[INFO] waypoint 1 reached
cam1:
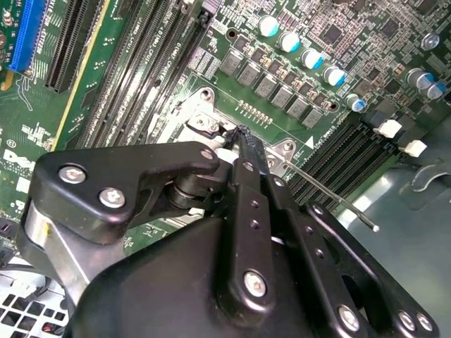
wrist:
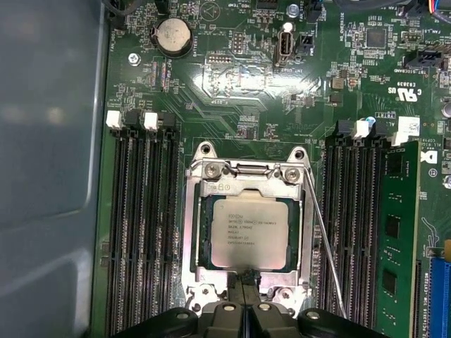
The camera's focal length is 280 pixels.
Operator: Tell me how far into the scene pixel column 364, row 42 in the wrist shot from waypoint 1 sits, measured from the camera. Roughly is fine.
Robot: 17cm
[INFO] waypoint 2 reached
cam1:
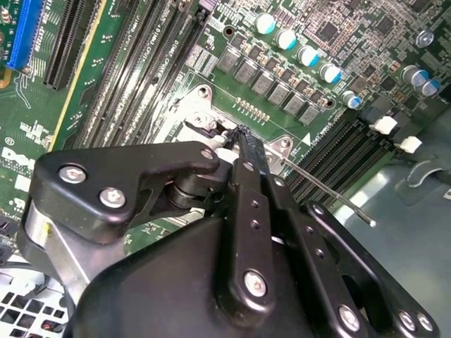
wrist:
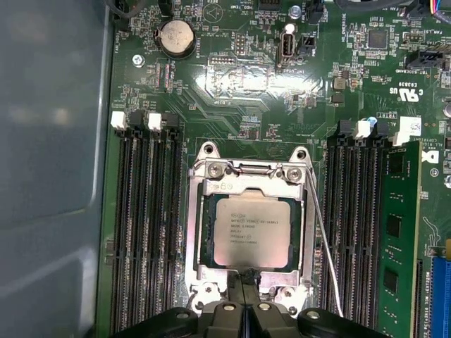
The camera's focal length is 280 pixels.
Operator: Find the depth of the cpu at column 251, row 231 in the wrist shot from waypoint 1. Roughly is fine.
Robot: 16cm
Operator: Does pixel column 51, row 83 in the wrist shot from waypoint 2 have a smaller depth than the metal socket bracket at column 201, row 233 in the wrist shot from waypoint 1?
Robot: Yes
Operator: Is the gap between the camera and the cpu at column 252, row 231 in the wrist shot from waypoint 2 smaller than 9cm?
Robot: No
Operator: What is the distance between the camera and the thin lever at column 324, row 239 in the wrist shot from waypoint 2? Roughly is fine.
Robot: 17cm
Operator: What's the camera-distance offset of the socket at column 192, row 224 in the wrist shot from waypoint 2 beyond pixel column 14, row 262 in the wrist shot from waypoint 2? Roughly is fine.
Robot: 6cm
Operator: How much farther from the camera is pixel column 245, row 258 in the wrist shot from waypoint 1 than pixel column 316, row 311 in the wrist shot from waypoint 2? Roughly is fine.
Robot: 6cm
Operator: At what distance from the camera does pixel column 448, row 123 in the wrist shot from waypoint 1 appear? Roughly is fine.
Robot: 17cm
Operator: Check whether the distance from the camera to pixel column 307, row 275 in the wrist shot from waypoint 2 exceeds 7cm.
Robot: Yes
